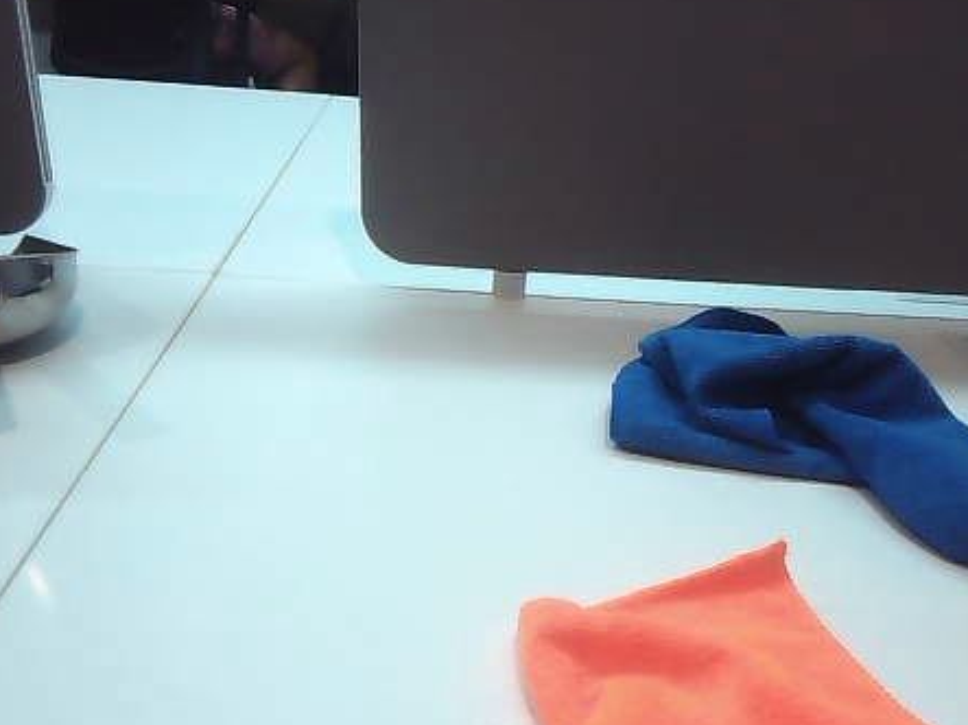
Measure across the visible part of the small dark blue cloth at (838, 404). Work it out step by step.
Physical size ≈ 7.9 cm
Opposite edges: (815, 476), (861, 337)
Size in the image = √((861 − 815)² + (476 − 337)²) = 146 px
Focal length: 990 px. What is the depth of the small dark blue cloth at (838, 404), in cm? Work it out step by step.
Distance from the camera = focal length × physical size ÷ size in the image = 990 × 7.9 ÷ 146 = 53.6 cm
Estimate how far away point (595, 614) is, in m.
0.35
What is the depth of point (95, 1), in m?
2.75
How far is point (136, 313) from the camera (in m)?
0.61
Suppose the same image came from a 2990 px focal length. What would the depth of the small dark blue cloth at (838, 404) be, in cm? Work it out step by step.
Distance from the camera = focal length × physical size ÷ size in the image = 2990 × 7.9 ÷ 146 = 161.8 cm
